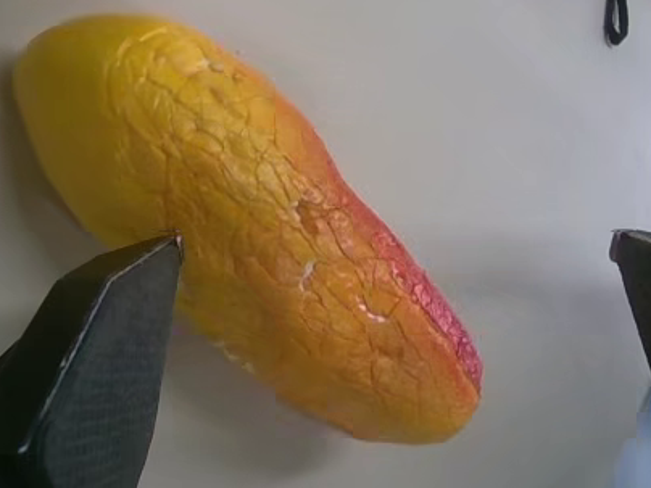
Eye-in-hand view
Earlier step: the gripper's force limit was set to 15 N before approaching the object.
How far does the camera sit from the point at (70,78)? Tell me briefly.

About 10 cm from the camera.

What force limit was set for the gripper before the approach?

The gripper's force limit was set to 15 N.

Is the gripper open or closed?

Open

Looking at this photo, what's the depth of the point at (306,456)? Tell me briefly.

About 16 cm.

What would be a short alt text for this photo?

Cracked yellow-orange fruit-like object between gripper fingers

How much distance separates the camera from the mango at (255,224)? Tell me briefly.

Close to 11 cm.

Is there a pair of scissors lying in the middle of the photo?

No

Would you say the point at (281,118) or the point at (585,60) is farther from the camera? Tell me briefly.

The point at (585,60) is the farther one.

